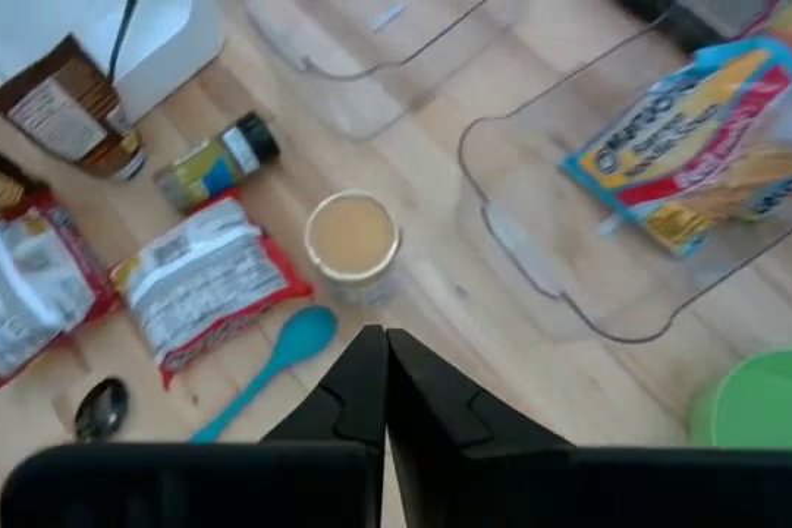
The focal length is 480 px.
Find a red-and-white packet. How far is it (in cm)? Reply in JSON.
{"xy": [203, 286], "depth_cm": 36.3}
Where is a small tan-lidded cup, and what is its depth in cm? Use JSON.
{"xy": [352, 236], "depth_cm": 29.4}
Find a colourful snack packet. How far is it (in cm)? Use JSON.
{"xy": [694, 134], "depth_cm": 31.9}
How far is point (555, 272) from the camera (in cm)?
38.8
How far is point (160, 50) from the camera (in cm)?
42.0
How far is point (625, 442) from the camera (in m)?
0.349
